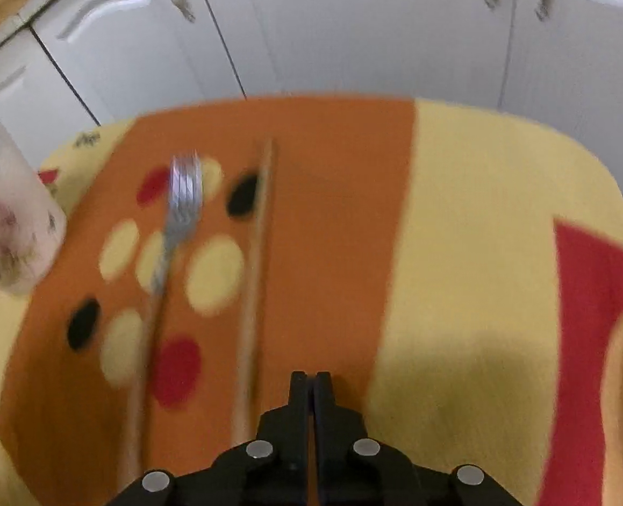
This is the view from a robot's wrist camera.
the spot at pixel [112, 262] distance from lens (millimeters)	186
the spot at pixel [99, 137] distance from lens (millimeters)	295
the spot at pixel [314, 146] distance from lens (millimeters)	202
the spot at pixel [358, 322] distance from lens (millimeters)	137
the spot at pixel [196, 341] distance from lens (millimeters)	146
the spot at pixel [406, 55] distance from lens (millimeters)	419
